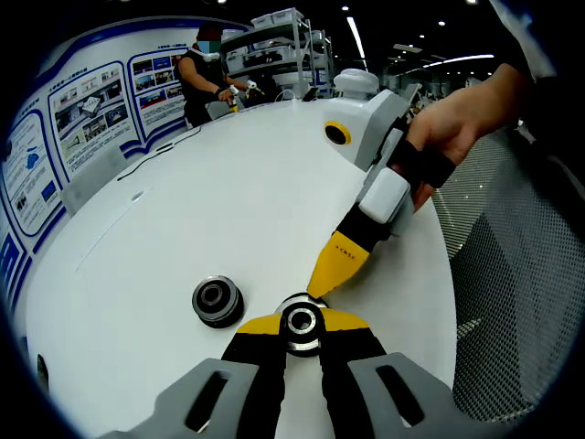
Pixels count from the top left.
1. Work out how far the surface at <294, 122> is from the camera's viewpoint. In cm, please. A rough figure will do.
64
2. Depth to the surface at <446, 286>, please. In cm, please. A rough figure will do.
13
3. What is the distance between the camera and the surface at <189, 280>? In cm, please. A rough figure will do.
17
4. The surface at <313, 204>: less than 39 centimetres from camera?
yes
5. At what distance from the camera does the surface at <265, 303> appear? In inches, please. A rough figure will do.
6
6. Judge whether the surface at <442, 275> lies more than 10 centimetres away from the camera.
yes
